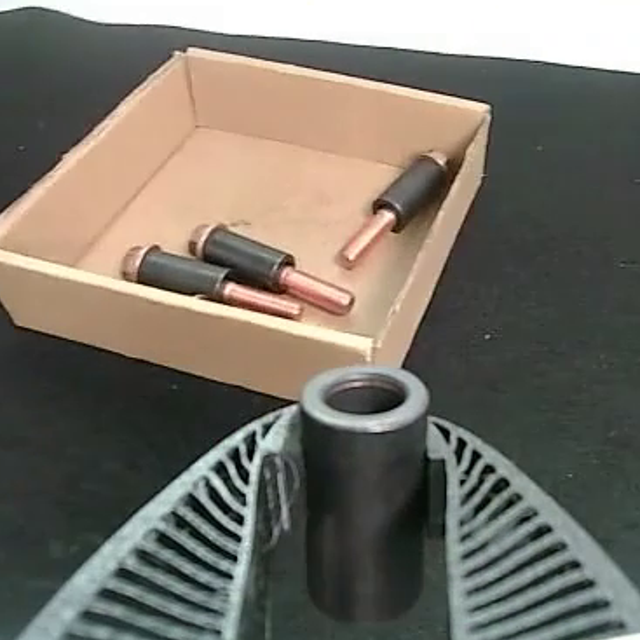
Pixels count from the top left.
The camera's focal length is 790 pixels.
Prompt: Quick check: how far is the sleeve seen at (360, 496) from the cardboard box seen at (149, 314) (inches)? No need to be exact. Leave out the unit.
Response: 7

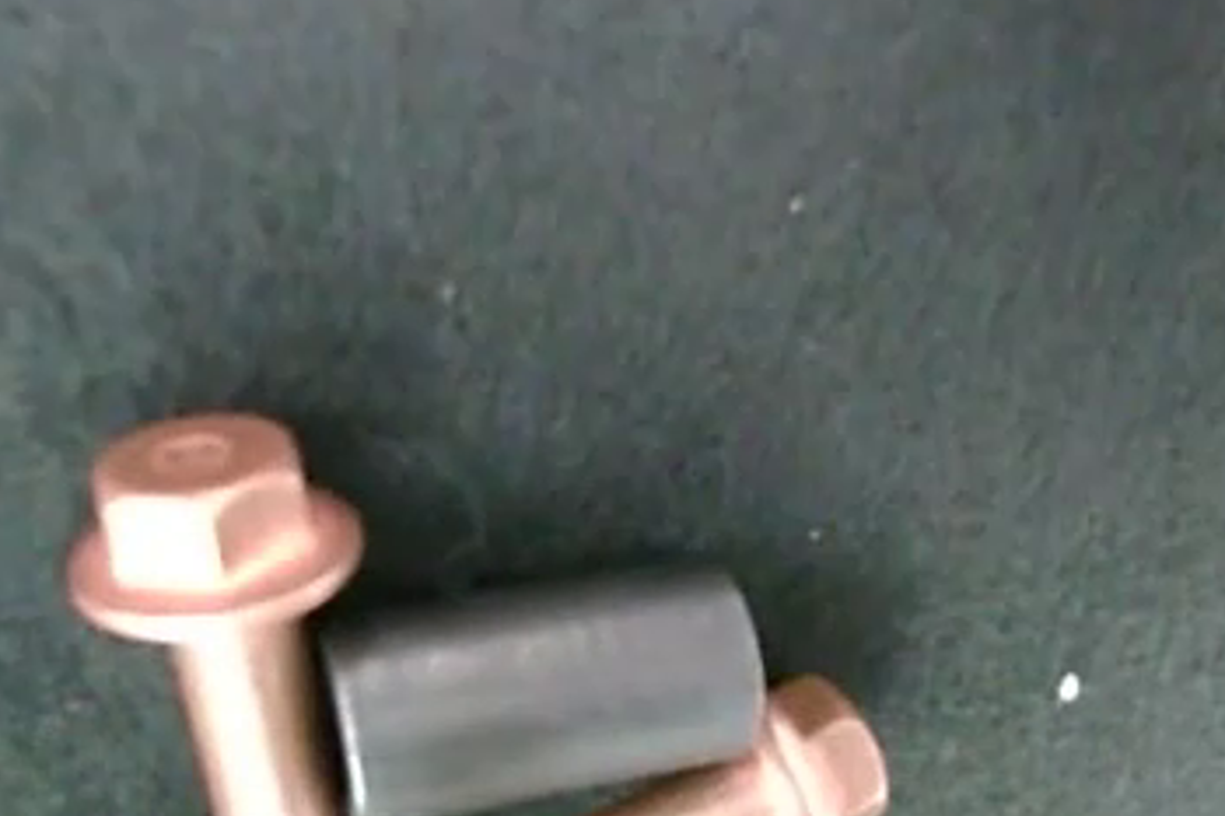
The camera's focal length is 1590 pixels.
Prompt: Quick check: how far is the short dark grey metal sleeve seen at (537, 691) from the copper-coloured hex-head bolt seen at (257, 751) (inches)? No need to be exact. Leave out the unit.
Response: 1

